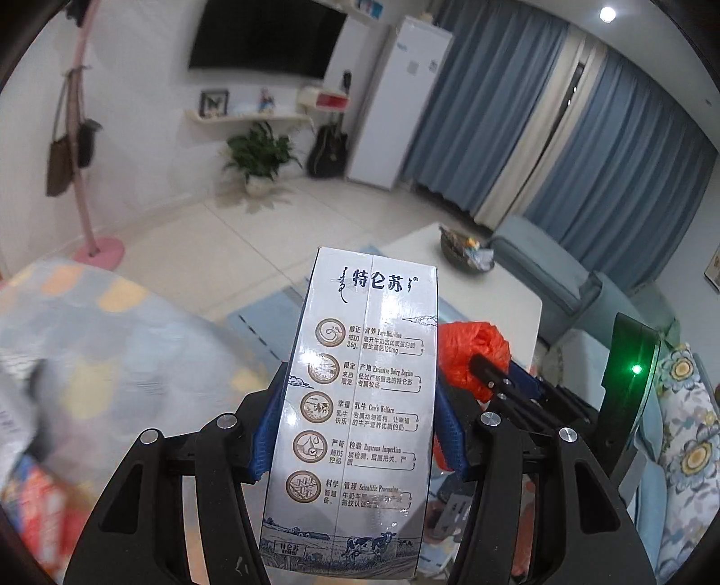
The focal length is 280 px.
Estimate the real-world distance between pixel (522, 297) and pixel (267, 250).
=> Approximately 126 cm.
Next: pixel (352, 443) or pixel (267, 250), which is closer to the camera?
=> Pixel (352, 443).
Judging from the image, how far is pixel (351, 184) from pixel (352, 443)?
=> It's about 254 cm.
